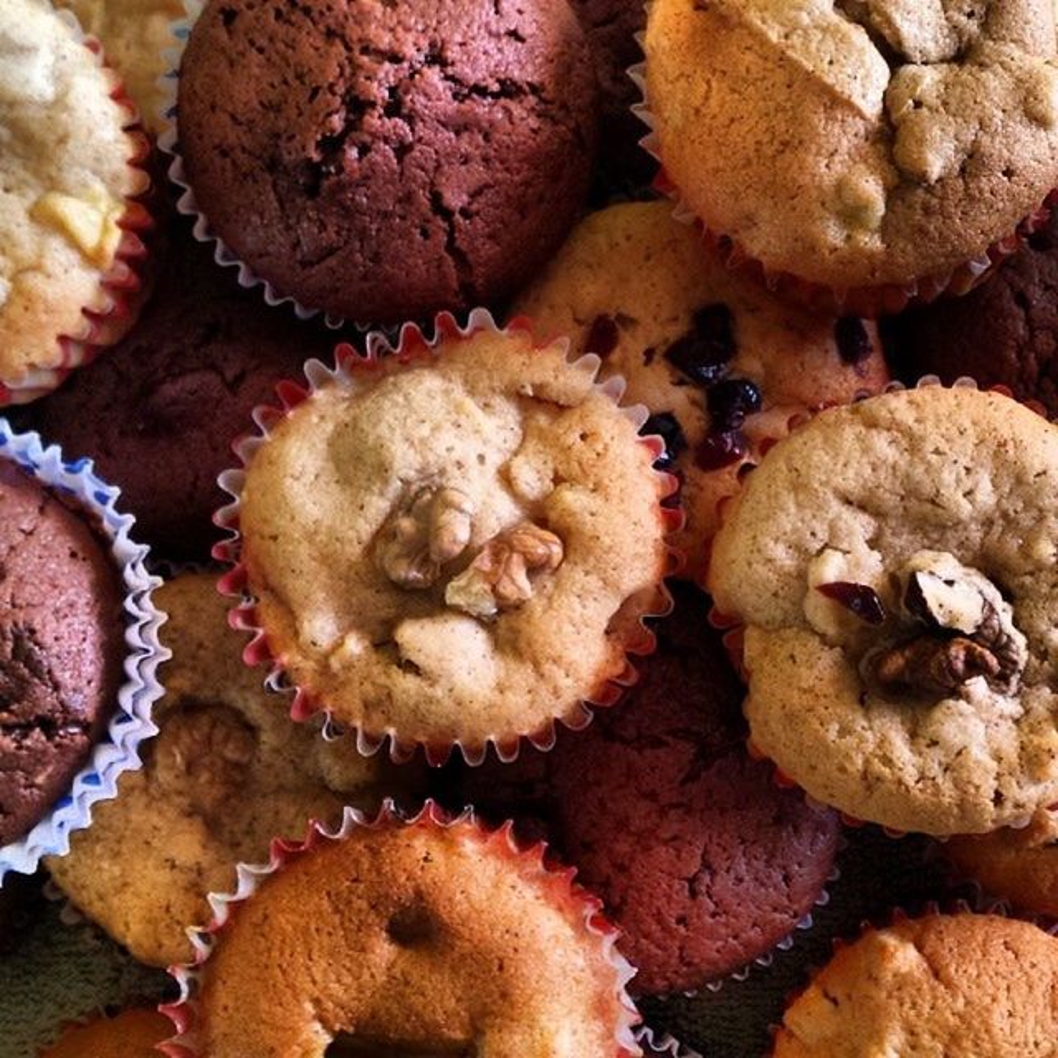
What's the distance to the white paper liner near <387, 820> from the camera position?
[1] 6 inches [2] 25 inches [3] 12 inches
3
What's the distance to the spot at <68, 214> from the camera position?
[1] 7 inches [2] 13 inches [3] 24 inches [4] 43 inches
2
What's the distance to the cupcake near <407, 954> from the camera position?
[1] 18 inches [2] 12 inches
2
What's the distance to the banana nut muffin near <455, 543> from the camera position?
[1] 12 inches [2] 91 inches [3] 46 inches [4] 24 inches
1
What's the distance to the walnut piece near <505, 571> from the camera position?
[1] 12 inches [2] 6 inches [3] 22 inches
1
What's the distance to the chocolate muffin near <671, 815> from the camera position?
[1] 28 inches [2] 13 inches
2
